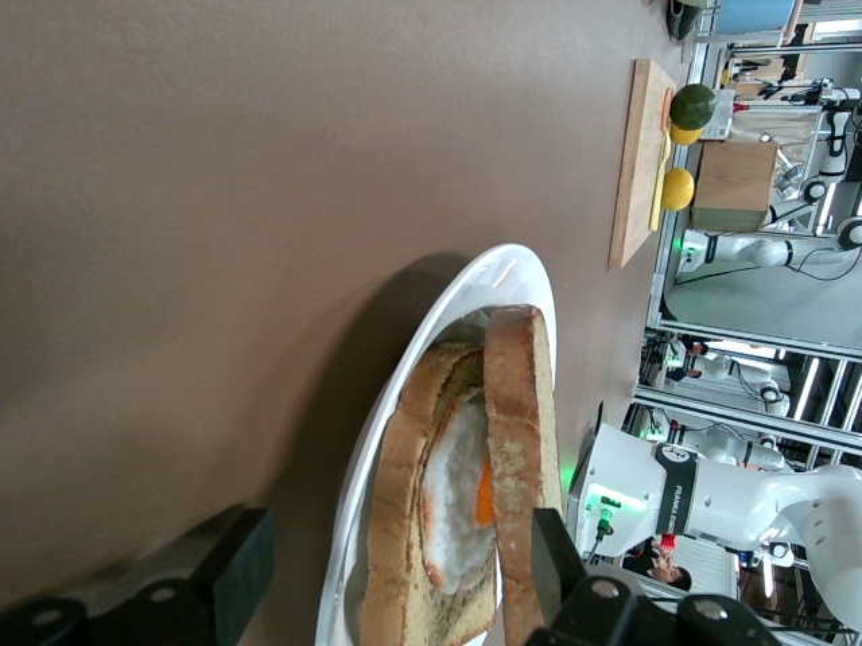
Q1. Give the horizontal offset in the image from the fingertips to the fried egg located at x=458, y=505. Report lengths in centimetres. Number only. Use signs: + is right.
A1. 2

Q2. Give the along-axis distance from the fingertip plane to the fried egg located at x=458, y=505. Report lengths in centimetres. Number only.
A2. 4

